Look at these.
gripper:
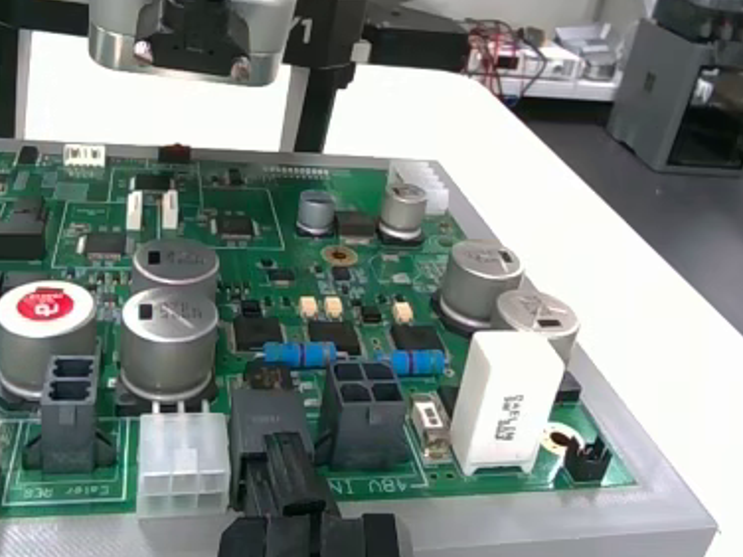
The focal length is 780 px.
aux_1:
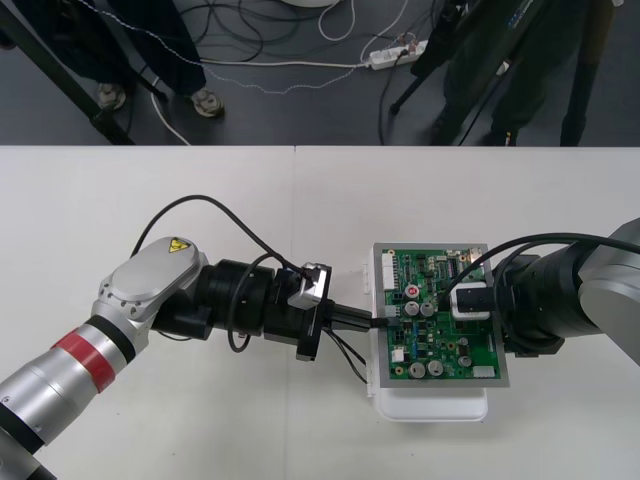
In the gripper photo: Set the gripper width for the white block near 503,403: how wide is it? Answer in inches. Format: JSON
{"value_in": 0.6}
